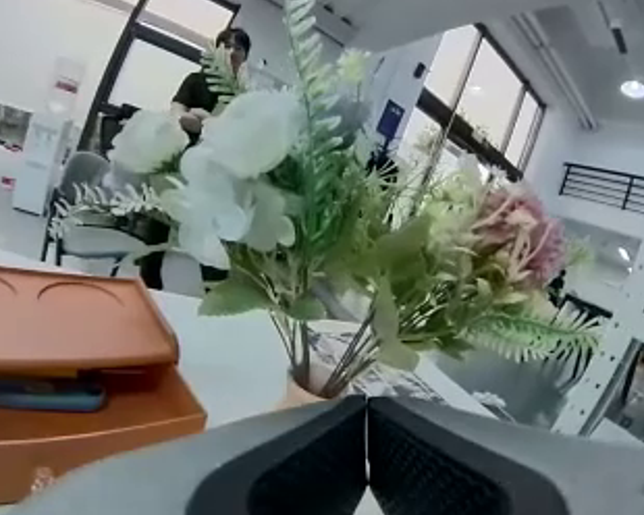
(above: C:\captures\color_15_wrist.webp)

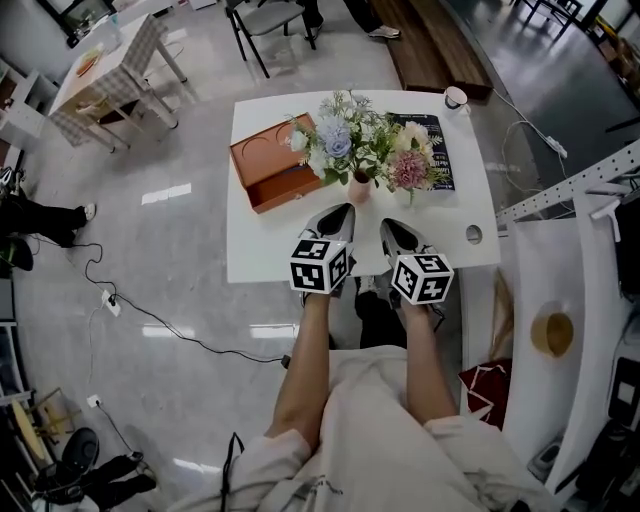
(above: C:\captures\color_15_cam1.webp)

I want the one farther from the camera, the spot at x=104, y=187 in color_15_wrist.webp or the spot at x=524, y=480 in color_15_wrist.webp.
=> the spot at x=104, y=187 in color_15_wrist.webp
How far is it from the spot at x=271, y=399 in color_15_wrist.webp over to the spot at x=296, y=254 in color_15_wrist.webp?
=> 26.3 centimeters
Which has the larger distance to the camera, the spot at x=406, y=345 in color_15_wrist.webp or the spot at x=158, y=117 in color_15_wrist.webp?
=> the spot at x=406, y=345 in color_15_wrist.webp
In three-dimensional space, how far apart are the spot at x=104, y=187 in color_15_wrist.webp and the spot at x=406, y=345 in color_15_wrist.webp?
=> 19.0 centimeters
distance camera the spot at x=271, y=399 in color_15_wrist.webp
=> 34.6 centimeters
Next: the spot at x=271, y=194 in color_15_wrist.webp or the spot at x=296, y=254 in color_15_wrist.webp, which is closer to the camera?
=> the spot at x=271, y=194 in color_15_wrist.webp
